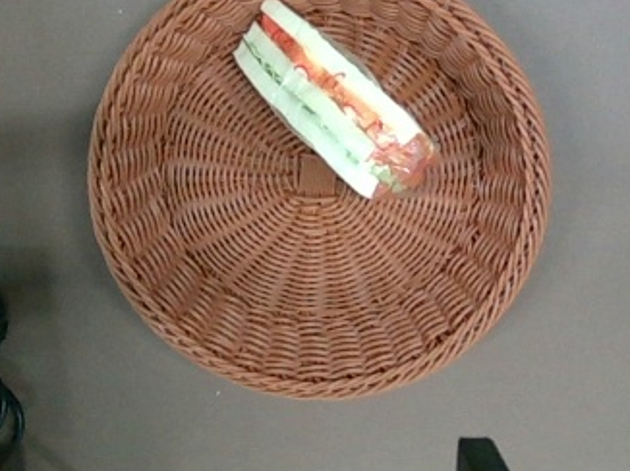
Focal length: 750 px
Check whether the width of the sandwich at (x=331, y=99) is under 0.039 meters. no
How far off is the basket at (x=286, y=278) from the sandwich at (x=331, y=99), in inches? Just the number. 6.6
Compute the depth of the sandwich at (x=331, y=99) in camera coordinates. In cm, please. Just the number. 41.9
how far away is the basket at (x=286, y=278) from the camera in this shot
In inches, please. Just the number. 20.9
